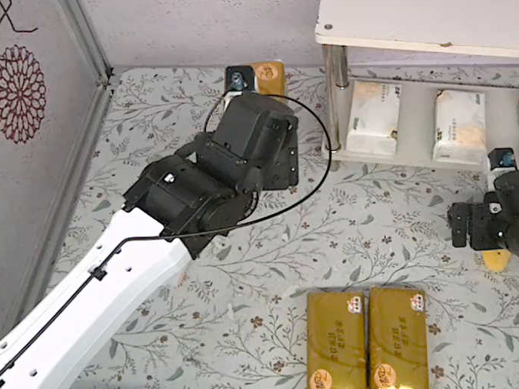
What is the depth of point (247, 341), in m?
0.867
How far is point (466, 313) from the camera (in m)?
0.896
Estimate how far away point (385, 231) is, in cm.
99.0
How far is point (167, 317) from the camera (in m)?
0.896
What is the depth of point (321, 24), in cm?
81.6
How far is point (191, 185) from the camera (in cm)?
48.8
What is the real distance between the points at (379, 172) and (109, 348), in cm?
54.0
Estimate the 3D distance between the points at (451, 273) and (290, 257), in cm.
27.2
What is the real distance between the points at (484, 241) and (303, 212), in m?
0.342
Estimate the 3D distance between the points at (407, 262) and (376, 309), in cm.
14.2
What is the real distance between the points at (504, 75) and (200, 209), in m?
0.916
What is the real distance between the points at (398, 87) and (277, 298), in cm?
43.3
